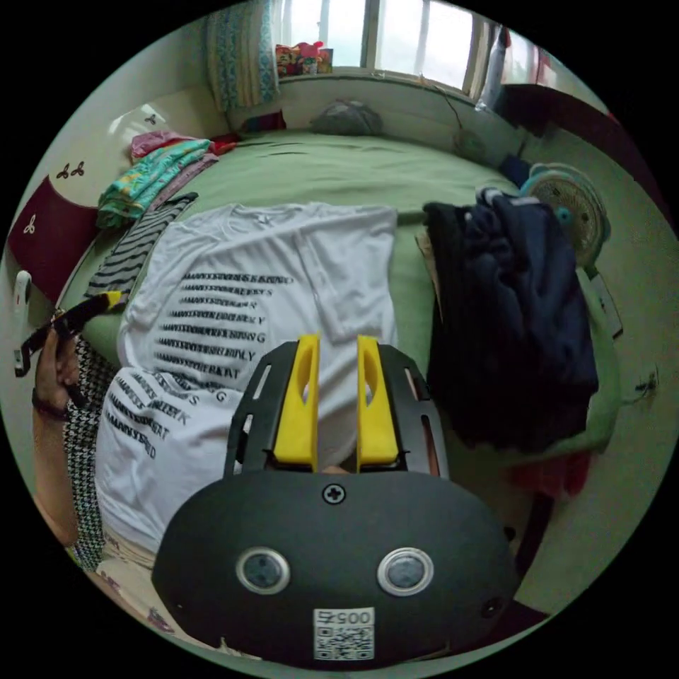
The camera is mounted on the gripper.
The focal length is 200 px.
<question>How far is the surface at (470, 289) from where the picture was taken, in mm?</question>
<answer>165 mm.</answer>
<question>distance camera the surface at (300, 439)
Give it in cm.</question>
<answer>6.4 cm.</answer>
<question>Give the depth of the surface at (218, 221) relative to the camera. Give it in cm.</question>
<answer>35.1 cm.</answer>
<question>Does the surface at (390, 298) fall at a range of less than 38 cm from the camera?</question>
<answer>Yes.</answer>
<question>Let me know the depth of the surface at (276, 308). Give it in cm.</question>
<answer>27.0 cm.</answer>
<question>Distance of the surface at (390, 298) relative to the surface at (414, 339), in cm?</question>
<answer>6.9 cm.</answer>
